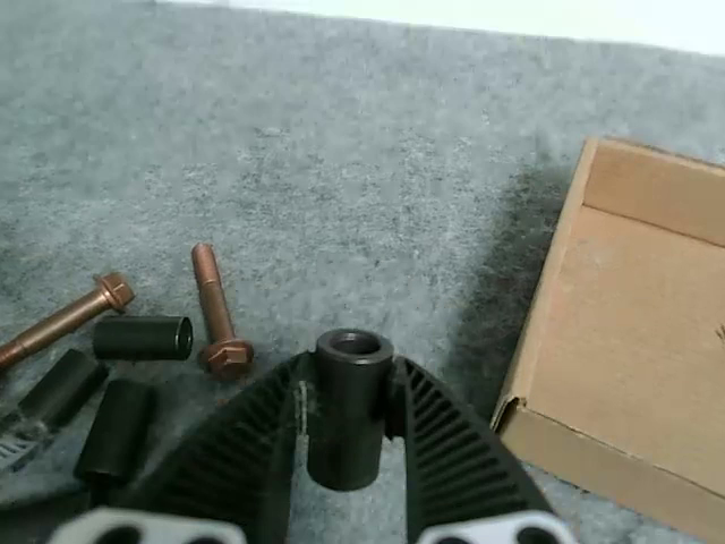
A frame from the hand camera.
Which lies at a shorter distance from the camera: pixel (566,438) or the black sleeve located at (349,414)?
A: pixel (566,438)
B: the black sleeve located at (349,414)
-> B: the black sleeve located at (349,414)
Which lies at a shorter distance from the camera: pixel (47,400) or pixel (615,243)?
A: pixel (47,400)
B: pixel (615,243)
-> A: pixel (47,400)
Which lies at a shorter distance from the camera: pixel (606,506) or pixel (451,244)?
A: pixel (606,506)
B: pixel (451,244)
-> A: pixel (606,506)
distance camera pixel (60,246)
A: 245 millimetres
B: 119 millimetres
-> A: 245 millimetres
